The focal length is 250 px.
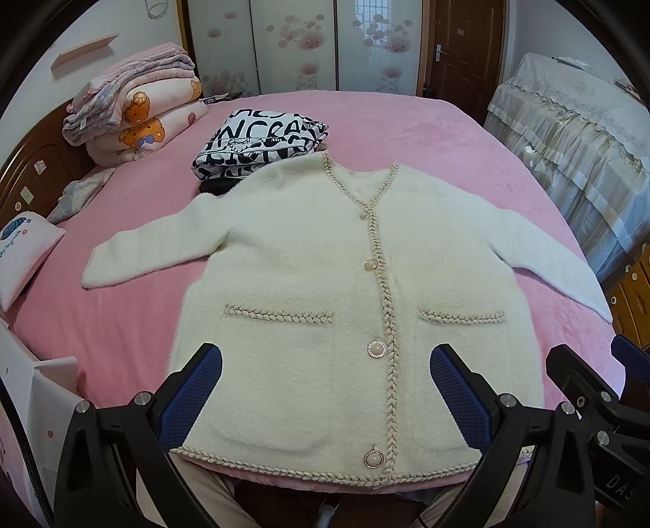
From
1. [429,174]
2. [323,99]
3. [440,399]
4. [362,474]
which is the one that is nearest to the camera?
[362,474]

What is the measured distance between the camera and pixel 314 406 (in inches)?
9.99

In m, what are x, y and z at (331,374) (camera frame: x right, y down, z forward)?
(0.009, 0.114, 0.274)

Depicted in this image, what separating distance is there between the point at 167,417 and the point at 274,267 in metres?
0.320

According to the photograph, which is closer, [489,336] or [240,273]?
[489,336]

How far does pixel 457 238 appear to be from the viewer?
404 millimetres

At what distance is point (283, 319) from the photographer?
0.316m

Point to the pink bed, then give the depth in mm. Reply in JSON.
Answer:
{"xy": [427, 134], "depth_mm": 748}

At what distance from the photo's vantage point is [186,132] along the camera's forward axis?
3.143 ft

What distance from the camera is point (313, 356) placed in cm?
28.8

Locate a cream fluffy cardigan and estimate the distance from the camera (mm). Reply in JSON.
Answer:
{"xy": [317, 260], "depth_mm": 380}

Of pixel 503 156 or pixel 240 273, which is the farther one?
pixel 503 156

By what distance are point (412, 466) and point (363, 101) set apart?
139.8cm

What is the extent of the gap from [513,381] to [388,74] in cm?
225.9

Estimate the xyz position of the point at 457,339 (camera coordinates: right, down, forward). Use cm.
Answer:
(17.5, 8.3, 28.7)

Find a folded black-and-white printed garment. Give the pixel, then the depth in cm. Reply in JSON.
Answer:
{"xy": [260, 142], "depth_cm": 50.6}

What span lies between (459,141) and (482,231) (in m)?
0.537

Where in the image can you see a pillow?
(24, 252)

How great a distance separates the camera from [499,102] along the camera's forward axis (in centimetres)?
115.8

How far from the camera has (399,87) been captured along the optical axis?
5.321 ft

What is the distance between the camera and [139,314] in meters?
0.334
